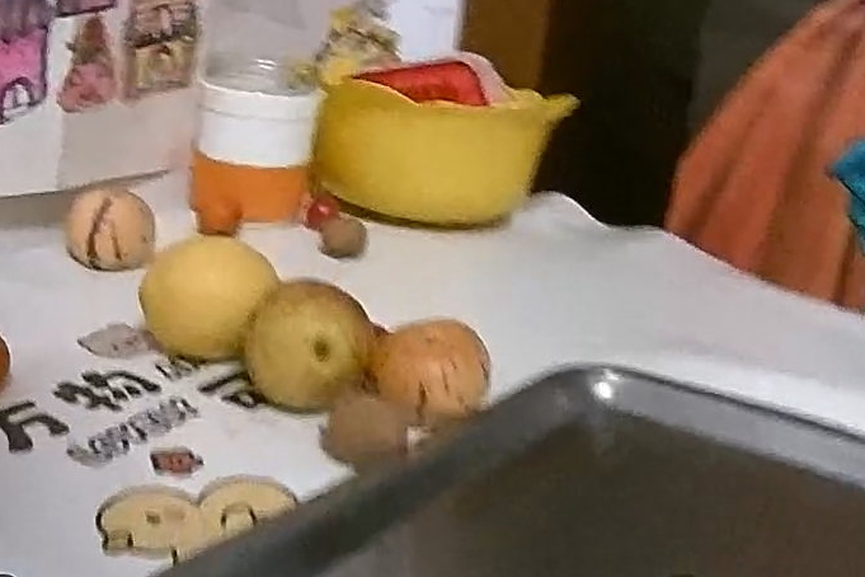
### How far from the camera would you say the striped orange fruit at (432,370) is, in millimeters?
378 millimeters

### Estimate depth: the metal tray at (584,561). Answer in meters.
0.312 meters

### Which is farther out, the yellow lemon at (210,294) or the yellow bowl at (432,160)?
the yellow bowl

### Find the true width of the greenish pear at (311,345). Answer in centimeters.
4.8 centimeters

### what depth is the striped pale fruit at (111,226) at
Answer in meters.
0.511 meters

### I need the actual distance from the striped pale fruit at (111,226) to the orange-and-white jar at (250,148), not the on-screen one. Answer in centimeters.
14.0 centimeters

